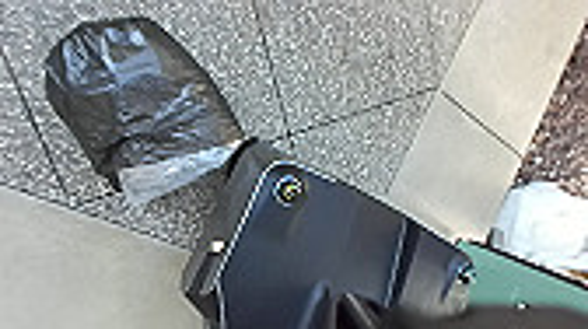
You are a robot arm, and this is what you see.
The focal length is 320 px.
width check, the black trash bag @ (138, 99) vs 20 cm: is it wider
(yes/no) yes
